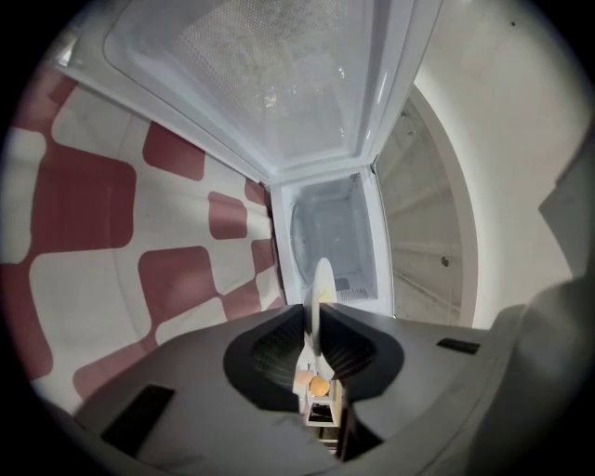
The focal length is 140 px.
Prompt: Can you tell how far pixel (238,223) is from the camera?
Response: From the lens, pixel (238,223) is about 21.2 centimetres away.

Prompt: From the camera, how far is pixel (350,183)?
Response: The photo places pixel (350,183) at a depth of 34.0 centimetres.

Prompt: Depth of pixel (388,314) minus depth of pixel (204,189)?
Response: Measured from the camera, pixel (388,314) sits behind pixel (204,189) by 11.1 centimetres.

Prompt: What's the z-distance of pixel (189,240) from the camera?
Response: In camera coordinates, pixel (189,240) has a depth of 12.3 centimetres.

